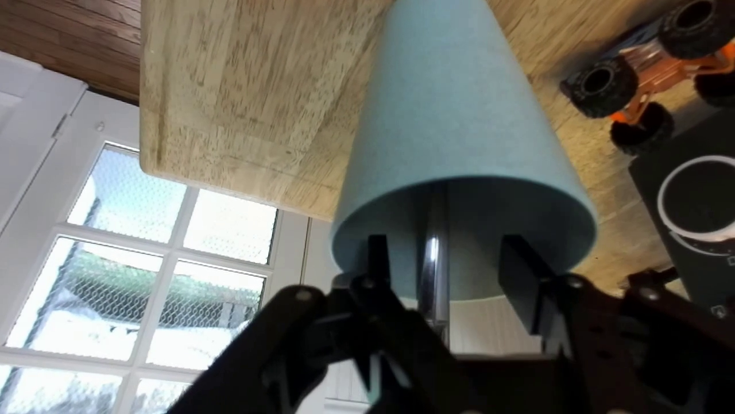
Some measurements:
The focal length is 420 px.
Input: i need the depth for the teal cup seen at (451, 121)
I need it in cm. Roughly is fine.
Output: Around 12 cm.
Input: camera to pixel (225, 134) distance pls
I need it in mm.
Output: It's 290 mm away.
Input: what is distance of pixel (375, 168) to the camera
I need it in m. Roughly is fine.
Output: The camera is 0.13 m from pixel (375, 168).
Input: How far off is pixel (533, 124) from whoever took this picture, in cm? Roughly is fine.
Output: About 13 cm from the camera.
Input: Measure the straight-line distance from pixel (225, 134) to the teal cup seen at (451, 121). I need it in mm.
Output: 208 mm
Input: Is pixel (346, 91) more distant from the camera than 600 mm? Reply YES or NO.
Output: NO
